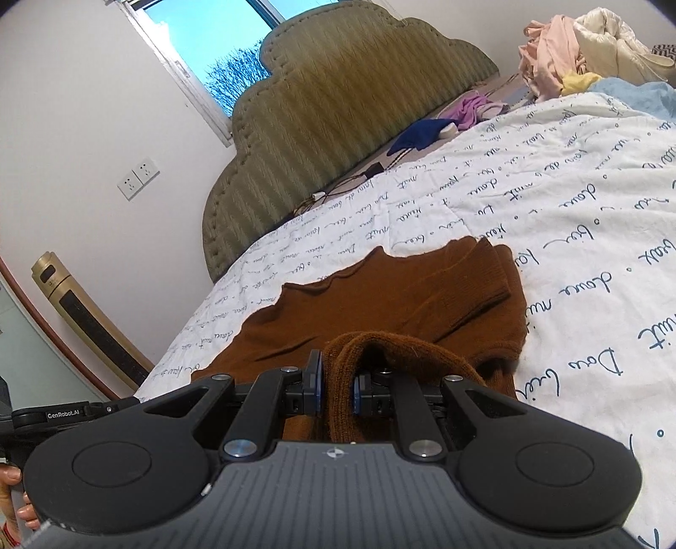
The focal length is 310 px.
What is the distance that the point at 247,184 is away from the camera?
1.167m

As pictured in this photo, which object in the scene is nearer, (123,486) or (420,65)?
(123,486)

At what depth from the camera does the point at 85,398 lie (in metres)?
0.933

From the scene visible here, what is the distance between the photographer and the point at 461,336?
0.231 m

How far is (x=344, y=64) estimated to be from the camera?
1204 mm

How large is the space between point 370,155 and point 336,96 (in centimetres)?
31.8

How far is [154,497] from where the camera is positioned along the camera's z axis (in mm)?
38

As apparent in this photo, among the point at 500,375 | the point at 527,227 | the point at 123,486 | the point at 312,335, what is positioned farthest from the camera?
the point at 312,335

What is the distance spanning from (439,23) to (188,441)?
2232 mm

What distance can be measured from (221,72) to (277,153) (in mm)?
499

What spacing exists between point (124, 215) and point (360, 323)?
1156 millimetres

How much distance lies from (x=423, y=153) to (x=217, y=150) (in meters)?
0.804

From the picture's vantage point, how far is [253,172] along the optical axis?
3.824ft

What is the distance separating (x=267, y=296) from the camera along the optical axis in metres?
0.550

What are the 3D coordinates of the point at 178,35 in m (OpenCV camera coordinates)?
(-0.723, -1.147, 0.979)

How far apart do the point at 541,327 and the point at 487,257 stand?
81mm

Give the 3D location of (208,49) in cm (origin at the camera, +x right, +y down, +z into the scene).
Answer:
(-57.6, -107.0, 105.6)

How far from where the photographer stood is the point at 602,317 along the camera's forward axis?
160 mm

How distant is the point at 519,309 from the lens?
204 millimetres

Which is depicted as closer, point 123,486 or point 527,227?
point 123,486

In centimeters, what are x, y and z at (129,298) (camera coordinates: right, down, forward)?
(-83.2, 6.2, 108.9)

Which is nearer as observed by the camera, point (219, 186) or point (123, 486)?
point (123, 486)

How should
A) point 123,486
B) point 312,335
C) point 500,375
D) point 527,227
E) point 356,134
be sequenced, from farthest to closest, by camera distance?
point 356,134, point 312,335, point 527,227, point 500,375, point 123,486
